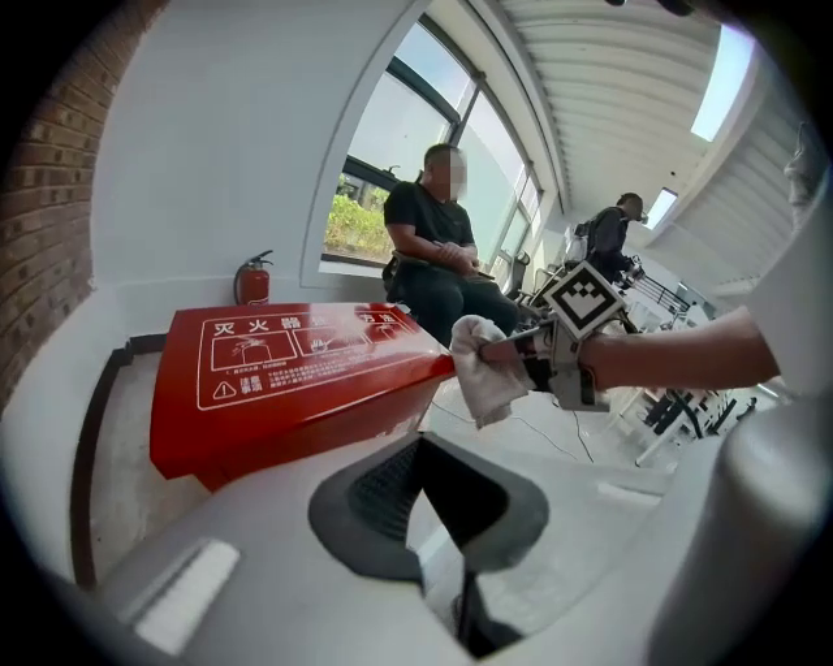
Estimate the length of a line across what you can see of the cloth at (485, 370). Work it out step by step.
True size ≈ 16.0 cm
Opposite edges: (457, 321), (509, 412)
Size in the image = √((509 − 457)² + (412 − 321)²) = 105 px
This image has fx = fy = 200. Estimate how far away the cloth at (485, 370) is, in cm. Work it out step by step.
Depth = focal length × true size ÷ size in the image = 200 × 16.0 ÷ 105 = 30.5 cm
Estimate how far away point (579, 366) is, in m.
0.183
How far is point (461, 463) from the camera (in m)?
0.074
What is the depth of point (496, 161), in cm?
183.6
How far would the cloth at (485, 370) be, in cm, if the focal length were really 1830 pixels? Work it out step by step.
Depth = focal length × true size ÷ size in the image = 1830 × 16.0 ÷ 105 = 278.9 cm
